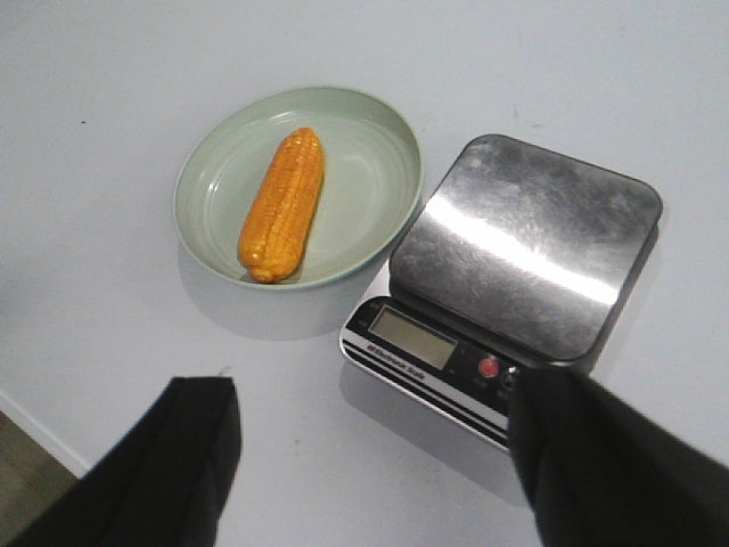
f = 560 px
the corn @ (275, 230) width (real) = 4.3 centimetres
